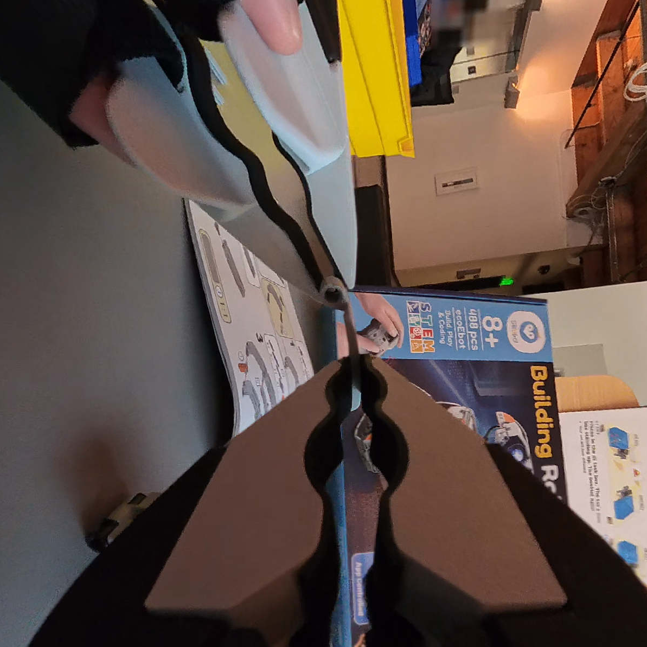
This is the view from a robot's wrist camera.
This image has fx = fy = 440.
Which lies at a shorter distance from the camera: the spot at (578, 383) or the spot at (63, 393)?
the spot at (63, 393)
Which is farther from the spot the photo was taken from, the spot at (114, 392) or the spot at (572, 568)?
the spot at (114, 392)
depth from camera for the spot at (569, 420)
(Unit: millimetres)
468 mm
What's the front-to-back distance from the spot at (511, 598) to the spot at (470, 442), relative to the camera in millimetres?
34 mm
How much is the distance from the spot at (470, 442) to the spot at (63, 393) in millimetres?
123 mm
